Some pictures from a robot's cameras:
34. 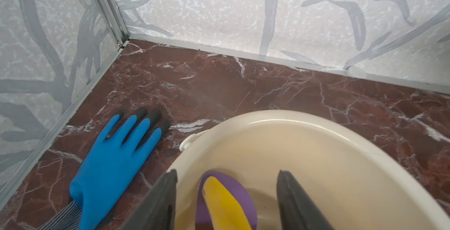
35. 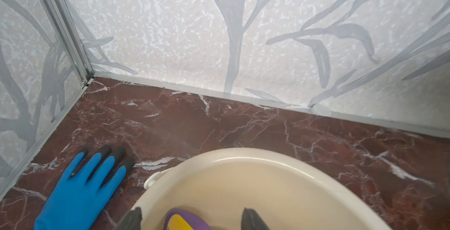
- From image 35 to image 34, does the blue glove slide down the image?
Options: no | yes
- no
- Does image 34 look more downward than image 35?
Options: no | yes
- yes
